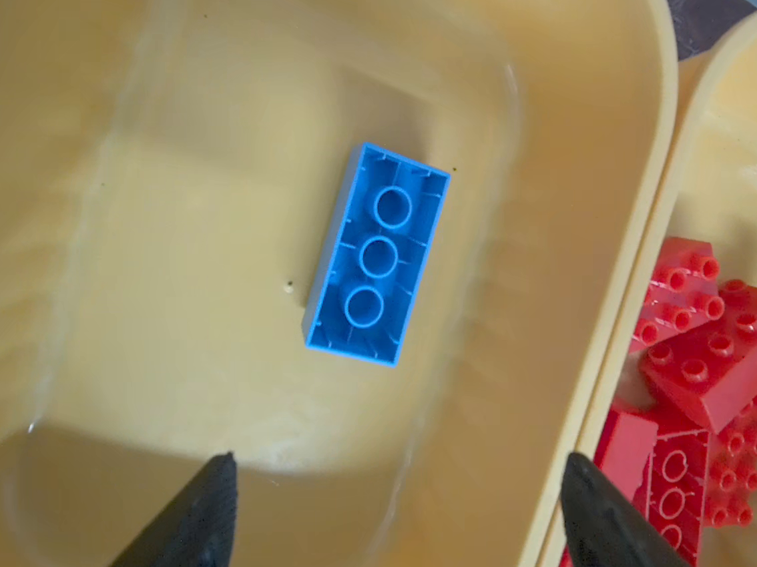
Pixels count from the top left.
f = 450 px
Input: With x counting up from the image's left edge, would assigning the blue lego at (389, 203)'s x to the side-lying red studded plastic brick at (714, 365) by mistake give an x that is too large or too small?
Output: too small
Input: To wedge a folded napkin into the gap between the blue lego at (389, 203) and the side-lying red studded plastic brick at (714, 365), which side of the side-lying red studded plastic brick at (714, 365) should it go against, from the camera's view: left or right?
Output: left
